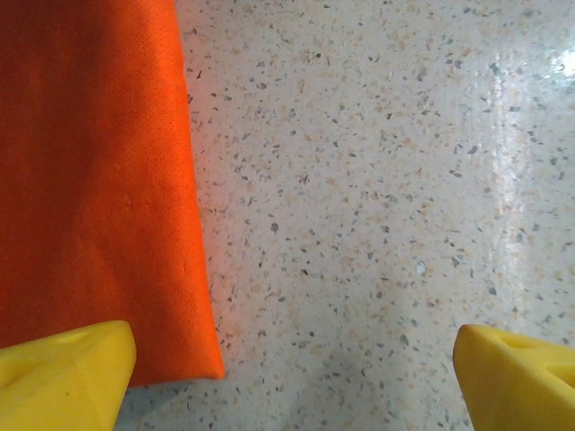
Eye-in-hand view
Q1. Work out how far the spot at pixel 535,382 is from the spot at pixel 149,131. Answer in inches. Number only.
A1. 5.6

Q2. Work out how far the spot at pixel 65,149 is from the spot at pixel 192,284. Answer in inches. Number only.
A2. 3.1

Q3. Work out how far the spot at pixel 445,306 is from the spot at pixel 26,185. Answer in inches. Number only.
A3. 7.2

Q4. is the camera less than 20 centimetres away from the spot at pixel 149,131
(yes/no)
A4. Yes

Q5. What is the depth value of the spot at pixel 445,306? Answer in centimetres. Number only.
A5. 13.9

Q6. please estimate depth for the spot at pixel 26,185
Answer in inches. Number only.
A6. 5.8

